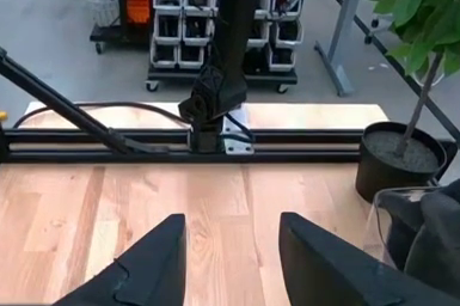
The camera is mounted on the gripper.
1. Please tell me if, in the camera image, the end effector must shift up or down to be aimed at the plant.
up
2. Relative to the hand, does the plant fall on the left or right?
right
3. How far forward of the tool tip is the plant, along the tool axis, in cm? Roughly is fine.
30 centimetres
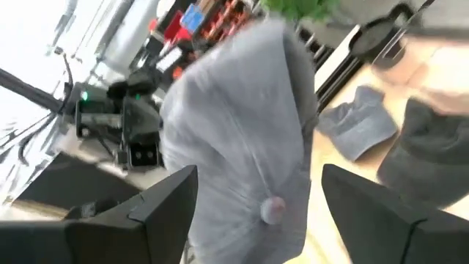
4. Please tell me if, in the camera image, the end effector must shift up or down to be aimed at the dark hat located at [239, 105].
up
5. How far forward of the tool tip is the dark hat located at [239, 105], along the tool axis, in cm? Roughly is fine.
6 centimetres
